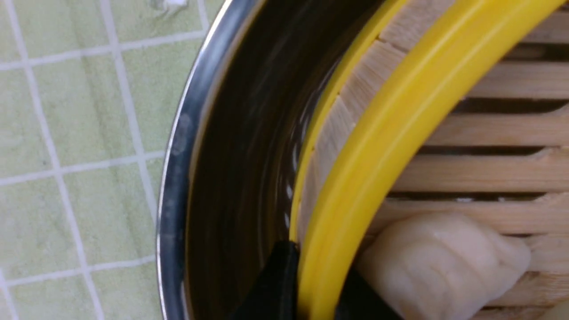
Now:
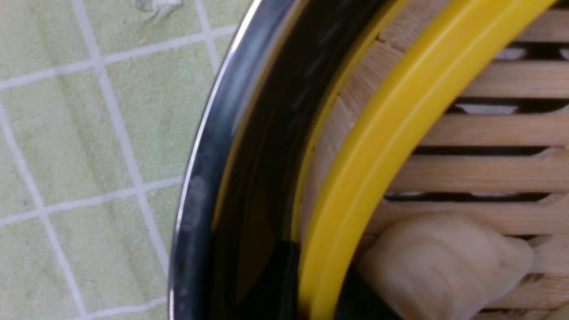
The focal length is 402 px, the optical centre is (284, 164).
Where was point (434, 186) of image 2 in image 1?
moved
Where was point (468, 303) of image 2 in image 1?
moved
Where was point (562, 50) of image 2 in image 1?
moved
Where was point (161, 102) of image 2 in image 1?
[164, 84]
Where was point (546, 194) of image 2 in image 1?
moved
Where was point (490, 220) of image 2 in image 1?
moved
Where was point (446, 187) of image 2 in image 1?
moved
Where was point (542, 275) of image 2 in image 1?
moved
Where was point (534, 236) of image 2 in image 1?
moved
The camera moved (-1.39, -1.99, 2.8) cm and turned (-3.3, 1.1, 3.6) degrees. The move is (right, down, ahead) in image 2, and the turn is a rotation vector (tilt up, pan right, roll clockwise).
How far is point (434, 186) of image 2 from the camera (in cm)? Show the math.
In image 1: it moved, so can't triangulate
Depth: about 10.3 cm
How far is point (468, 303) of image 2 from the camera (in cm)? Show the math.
In image 1: it moved, so can't triangulate
Depth: about 9.7 cm
